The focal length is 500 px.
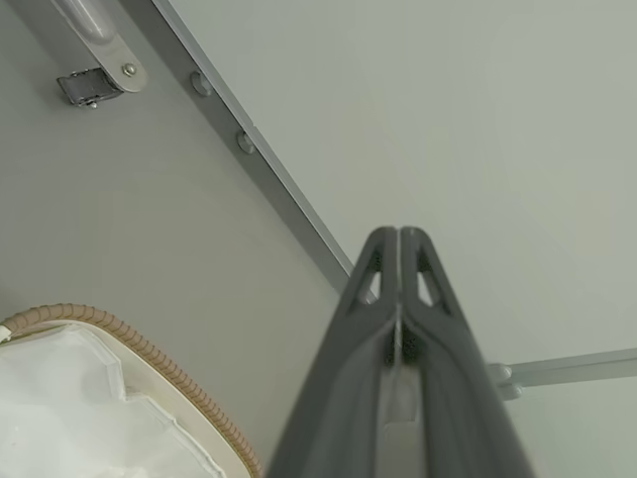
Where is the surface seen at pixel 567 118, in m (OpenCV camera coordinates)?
(0.293, -0.141, 0.539)

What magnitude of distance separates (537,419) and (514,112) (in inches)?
26.96

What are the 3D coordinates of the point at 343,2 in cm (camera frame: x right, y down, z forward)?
(2.9, -26.4, 53.7)

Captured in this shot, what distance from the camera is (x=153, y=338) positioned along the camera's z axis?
0.585 meters

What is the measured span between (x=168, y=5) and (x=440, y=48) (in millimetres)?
335

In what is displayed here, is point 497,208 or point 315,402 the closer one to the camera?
point 315,402

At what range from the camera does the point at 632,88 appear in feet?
1.616

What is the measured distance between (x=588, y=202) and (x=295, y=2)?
44.2 centimetres

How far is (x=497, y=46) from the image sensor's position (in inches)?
20.18

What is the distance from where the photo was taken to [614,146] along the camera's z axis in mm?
542

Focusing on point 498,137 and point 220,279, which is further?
point 220,279

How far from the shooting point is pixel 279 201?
2.702 ft

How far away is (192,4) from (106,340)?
0.410m

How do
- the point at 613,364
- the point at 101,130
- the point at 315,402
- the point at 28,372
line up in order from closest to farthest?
1. the point at 315,402
2. the point at 28,372
3. the point at 101,130
4. the point at 613,364

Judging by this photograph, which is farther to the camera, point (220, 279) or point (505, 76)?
point (220, 279)

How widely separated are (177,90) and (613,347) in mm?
785

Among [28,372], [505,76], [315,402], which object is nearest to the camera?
[315,402]

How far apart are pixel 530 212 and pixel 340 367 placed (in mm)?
639

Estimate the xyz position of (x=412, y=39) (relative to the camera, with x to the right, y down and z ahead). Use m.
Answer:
(0.107, -0.226, 0.539)

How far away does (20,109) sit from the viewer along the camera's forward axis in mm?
520

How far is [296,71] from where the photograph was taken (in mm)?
611

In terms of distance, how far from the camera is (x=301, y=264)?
32.90 inches

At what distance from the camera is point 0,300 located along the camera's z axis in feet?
1.548
